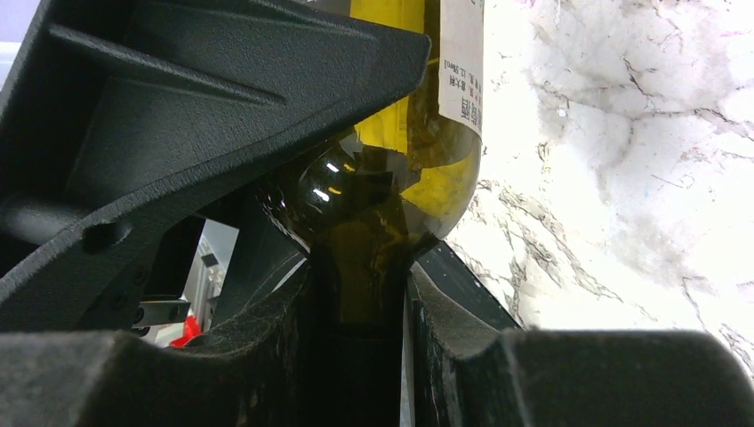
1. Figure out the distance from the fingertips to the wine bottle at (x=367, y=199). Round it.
My estimate: 5 centimetres.
